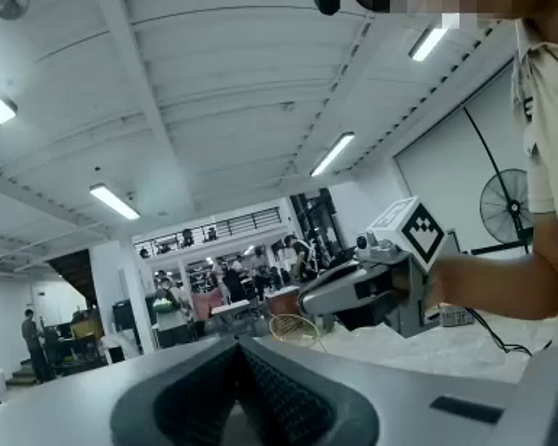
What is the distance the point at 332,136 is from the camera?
3.337 meters

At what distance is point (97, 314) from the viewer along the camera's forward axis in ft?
10.735

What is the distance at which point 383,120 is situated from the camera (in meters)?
3.349

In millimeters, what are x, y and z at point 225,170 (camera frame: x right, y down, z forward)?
(-811, -828, 3247)

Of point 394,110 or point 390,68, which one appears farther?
point 394,110

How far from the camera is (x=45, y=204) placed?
1.857 m

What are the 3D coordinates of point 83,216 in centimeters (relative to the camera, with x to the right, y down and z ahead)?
(-322.9, -13.1, 273.8)

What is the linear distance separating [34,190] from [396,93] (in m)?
4.867

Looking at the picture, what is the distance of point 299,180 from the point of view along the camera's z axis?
4756mm

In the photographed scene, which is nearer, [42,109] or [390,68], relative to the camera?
[42,109]

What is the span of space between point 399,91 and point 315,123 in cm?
126.5

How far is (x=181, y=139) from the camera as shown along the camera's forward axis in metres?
2.165

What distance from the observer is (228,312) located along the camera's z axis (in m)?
3.716

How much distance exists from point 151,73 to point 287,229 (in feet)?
15.725

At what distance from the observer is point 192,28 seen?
1.078 metres

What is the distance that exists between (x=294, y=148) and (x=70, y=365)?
18.784 ft

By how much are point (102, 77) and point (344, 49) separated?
6.656 feet

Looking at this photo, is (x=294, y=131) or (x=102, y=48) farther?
(x=294, y=131)

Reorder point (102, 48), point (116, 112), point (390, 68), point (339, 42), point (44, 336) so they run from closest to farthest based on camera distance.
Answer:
point (102, 48) < point (116, 112) < point (339, 42) < point (390, 68) < point (44, 336)

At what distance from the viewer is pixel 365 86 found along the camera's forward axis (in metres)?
2.344

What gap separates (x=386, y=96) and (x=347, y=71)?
1.039 m

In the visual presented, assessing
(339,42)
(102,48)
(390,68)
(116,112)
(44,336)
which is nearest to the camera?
(102,48)

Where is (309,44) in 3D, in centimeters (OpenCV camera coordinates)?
(31.3, -147.9, 155.4)
